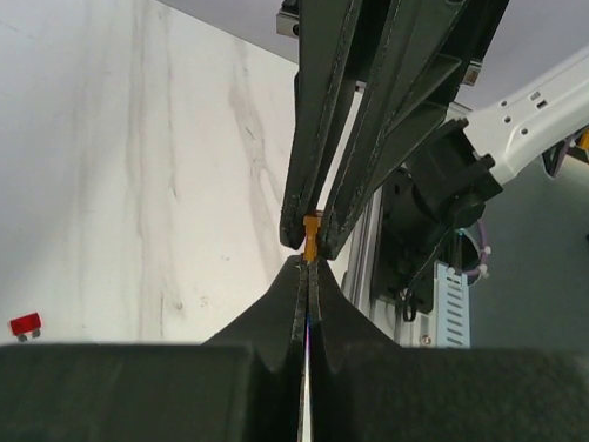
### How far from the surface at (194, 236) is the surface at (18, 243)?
146 mm.

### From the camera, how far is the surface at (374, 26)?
136 mm.

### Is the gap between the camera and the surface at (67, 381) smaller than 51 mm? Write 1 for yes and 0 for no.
1

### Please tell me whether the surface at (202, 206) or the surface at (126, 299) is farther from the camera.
The surface at (202, 206).

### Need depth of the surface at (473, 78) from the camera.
170 mm.

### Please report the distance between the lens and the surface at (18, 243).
384 mm.

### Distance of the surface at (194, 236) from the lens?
444 mm.

